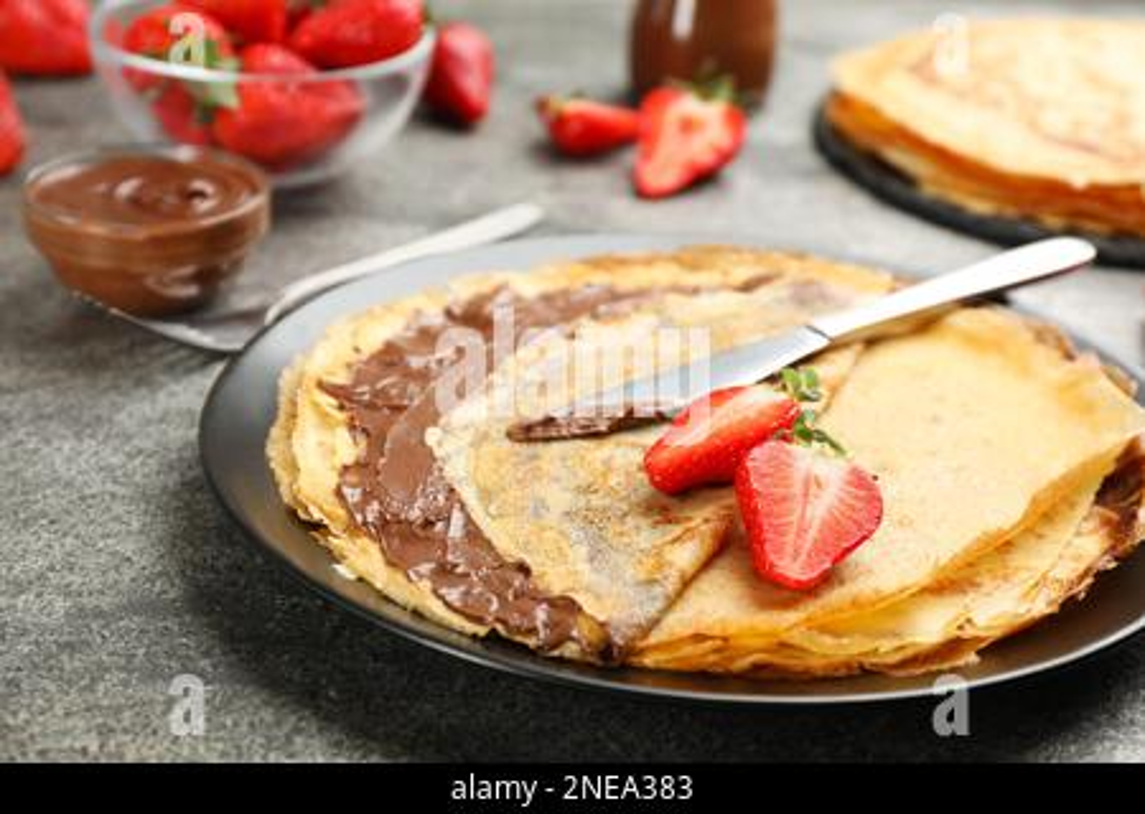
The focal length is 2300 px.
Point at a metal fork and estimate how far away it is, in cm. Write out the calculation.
Location: (324, 281)
Endpoints: (85, 301), (543, 214)
Apparent span = √((543 − 85)² + (301 − 214)²) = 466 px
Physical span ≈ 15.4 cm
Depth = focal length × physical span / apparent span = 2300 × 15.4 / 466 = 76.0 cm
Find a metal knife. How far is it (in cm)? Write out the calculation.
Location: (833, 334)
Endpoints: (522, 436), (1092, 248)
Apparent span = √((1092 − 522)² + (436 − 248)²) = 600 px
Physical span ≈ 18.2 cm
Depth = focal length × physical span / apparent span = 2300 × 18.2 / 600 = 69.8 cm
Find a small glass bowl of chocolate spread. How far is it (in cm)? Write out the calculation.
Location: (146, 222)
Endpoints: (26, 225), (268, 222)
Apparent span = √((268 − 26)² + (225 − 222)²) = 242 px
Physical span ≈ 8.0 cm
Depth = focal length × physical span / apparent span = 2300 × 8.0 / 242 = 76.0 cm
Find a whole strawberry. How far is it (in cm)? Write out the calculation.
Location: (286, 110)
Endpoints: (215, 118), (362, 105)
Apparent span = √((362 − 215)² + (118 − 105)²) = 148 px
Physical span ≈ 5.4 cm
Depth = focal length × physical span / apparent span = 2300 × 5.4 / 148 = 83.9 cm
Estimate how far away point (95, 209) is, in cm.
75.2
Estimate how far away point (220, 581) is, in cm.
63.4
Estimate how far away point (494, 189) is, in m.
0.907
